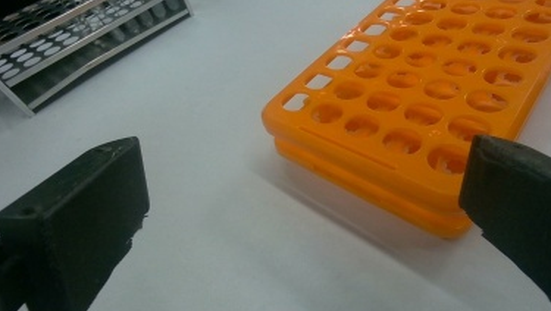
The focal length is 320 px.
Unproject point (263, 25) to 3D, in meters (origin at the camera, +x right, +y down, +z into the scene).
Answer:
(-0.014, -0.156, 0.380)

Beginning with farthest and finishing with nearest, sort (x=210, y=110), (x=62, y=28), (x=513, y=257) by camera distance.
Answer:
(x=62, y=28) → (x=210, y=110) → (x=513, y=257)

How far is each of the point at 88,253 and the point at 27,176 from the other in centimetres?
28.3

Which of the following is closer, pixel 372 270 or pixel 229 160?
pixel 372 270

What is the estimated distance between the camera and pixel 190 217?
212 millimetres

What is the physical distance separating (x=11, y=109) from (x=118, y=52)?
0.140m

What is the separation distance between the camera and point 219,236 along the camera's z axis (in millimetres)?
197

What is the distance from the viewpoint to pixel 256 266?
7.06 inches

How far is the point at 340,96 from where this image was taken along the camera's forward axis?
0.628 ft

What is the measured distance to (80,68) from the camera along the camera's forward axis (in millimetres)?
374

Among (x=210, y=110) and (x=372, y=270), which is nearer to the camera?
(x=372, y=270)

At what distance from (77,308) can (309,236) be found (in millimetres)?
135

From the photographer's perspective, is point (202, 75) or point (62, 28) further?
point (62, 28)

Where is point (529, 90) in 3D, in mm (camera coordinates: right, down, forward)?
(127, -33, 155)

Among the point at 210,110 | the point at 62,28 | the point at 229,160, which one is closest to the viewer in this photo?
the point at 229,160

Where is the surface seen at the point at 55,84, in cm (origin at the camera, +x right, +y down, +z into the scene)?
(-25.0, -8.1, 36.2)

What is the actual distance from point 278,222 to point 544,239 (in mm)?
143

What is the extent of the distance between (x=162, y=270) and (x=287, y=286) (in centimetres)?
7.6

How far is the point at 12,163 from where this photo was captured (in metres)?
0.303

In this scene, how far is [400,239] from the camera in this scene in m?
0.170

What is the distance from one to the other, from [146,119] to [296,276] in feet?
0.691

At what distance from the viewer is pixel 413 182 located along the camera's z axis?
0.451ft

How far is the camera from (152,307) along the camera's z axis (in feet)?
0.580
